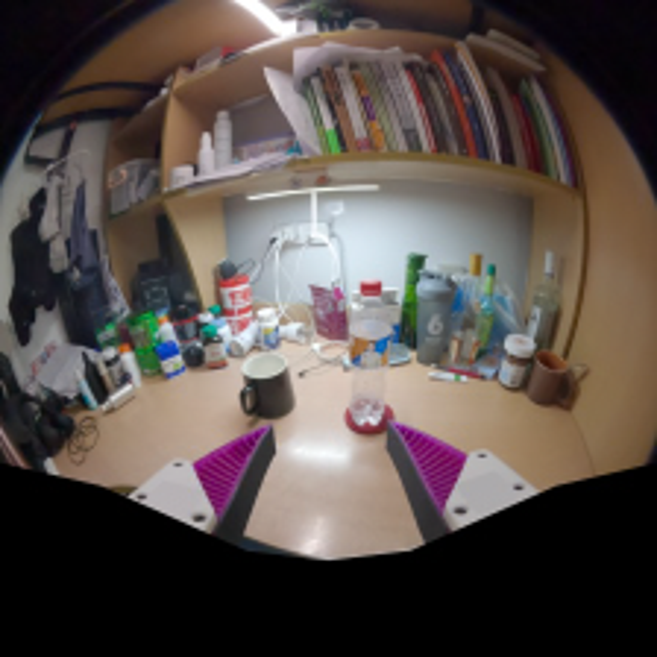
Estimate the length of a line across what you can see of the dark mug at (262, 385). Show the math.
True size ≈ 8.8 cm
Edge pixels: (244, 385), (291, 385)
Size in the image = 291 - 244 = 47 px
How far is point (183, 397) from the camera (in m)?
0.516
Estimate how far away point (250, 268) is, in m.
0.954
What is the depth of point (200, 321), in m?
0.698
